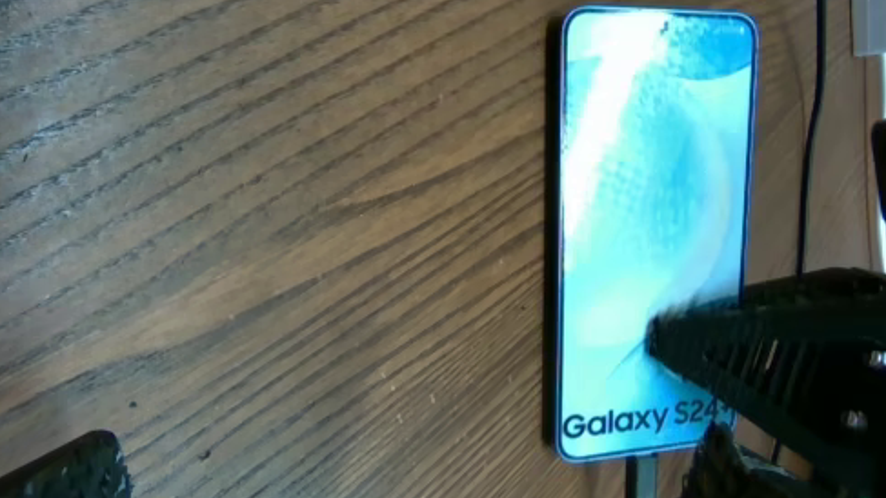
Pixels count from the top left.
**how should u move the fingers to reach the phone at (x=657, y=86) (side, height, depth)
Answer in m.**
right: 0.083 m, up: 0.036 m, forward: 0.136 m

